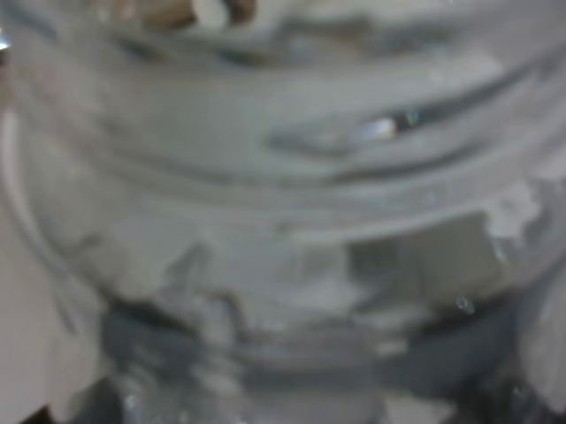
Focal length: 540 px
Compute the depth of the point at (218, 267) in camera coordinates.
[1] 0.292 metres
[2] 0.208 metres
2
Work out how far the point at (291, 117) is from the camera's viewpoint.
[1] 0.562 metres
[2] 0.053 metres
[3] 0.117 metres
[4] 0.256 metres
4
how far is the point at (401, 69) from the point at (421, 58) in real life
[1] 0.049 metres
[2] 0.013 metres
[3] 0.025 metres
2
